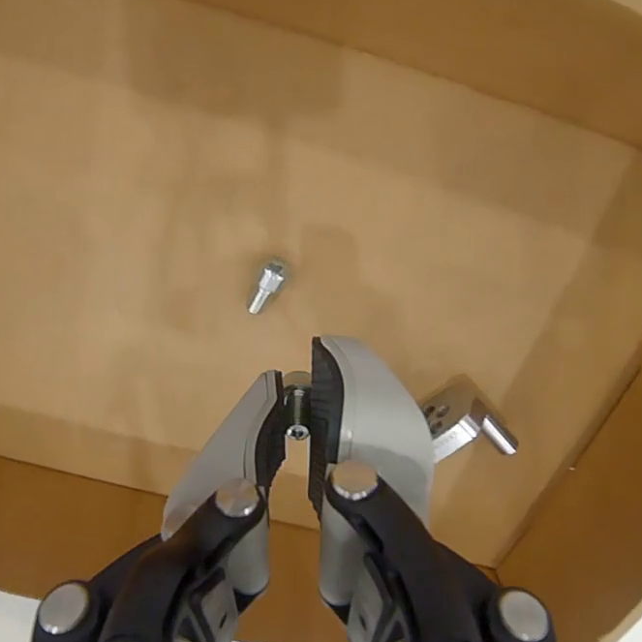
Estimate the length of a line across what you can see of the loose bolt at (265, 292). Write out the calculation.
True size ≈ 2.2 cm
Edges: (257, 314), (279, 259)
Apparent size = √((279 − 257)² + (314 − 259)²) = 59 px
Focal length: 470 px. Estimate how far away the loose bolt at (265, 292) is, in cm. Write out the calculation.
Distance from the camera = focal length × true size ÷ apparent size = 470 × 2.2 ÷ 59 = 17.5 cm
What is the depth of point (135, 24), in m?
0.14
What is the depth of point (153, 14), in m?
0.14
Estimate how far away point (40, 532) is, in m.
0.19
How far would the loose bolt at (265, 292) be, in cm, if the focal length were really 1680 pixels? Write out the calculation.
Distance from the camera = focal length × true size ÷ apparent size = 1680 × 2.2 ÷ 59 = 62.6 cm
